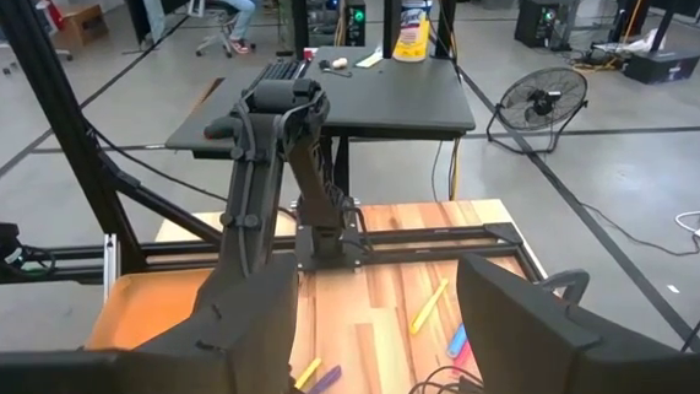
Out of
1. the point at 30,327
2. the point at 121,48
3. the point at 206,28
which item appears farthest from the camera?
the point at 206,28

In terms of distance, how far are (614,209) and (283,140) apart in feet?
8.362

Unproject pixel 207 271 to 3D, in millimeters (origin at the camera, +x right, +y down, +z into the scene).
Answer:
(-268, 141, 737)

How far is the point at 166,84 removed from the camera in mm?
4043

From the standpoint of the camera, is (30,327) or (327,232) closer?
(327,232)

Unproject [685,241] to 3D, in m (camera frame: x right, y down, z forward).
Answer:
(1.787, 0.236, 2.118)

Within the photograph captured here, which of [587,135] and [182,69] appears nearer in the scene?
[587,135]

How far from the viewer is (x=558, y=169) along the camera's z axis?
2694 mm

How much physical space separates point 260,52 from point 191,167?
2.522m

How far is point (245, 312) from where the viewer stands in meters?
0.069

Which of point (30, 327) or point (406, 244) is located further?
point (30, 327)

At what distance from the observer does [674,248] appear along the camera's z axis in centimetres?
207.7

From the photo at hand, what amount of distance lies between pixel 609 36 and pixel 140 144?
4.916m

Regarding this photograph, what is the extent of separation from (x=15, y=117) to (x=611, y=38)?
5947mm

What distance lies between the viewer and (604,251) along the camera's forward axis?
6.780 feet

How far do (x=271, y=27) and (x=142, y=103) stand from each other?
2.137 metres

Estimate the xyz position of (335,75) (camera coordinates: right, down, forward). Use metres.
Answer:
(-0.045, -0.363, 1.193)

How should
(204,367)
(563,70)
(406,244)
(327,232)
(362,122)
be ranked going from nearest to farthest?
(204,367) < (327,232) < (406,244) < (362,122) < (563,70)

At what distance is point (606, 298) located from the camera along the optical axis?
5.970 feet

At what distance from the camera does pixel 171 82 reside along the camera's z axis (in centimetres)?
407.4

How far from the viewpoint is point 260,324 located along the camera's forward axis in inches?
2.65

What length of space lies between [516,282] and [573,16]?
5695 mm

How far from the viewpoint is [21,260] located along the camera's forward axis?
0.733 meters
